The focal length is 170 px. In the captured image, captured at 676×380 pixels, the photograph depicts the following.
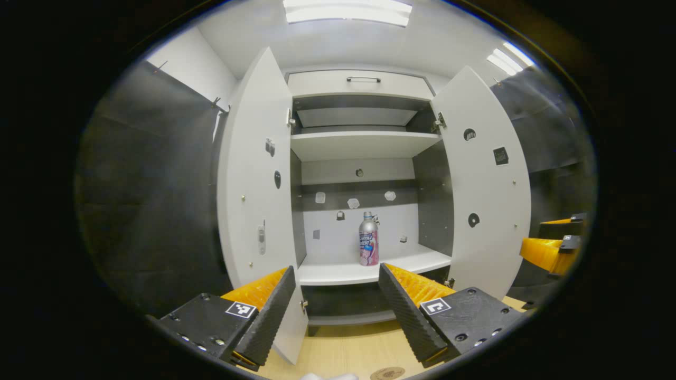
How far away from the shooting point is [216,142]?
2.636 feet

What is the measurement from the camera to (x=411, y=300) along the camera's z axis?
0.254ft

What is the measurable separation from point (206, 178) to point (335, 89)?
82.9 cm

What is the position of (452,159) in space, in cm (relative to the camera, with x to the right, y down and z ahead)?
(32.8, -10.6, 39.1)

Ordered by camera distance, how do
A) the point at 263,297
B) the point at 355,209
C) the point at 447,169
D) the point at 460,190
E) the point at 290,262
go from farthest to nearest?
the point at 355,209, the point at 447,169, the point at 460,190, the point at 290,262, the point at 263,297

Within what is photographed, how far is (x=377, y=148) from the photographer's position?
1.795 ft

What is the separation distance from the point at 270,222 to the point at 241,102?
0.204 metres

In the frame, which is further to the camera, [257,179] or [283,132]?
[283,132]

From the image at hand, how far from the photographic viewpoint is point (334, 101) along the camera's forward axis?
452 mm

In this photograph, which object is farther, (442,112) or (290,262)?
(442,112)

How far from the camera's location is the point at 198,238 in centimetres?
60.8

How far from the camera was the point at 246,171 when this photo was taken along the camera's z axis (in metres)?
0.185

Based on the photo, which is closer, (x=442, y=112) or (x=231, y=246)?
(x=231, y=246)

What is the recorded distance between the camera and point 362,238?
1.595 feet

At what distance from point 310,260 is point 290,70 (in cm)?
78.4

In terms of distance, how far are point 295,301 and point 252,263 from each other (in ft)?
0.735

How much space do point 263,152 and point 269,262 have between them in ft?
0.631

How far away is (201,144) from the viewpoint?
26.63 inches

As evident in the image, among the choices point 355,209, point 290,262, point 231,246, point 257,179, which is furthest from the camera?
point 355,209

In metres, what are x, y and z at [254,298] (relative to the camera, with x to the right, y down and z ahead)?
(-0.057, 0.083, 0.084)

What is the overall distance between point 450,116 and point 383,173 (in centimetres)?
38.0

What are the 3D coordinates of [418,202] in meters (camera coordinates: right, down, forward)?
(0.348, 0.051, 0.665)

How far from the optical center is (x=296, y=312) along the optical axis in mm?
282
